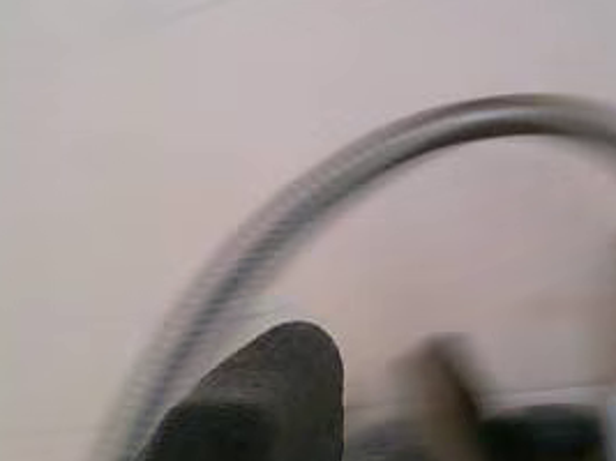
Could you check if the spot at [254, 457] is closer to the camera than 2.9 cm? Nope.
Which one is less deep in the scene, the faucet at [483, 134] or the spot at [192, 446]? The spot at [192, 446].
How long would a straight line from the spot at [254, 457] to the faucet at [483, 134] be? 27.8 cm.
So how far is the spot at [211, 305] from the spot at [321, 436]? 24.3 cm.
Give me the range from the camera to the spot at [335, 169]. 33.7 cm.
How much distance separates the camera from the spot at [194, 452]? 7.0 cm.
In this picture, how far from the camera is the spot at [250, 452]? 7.0 cm.
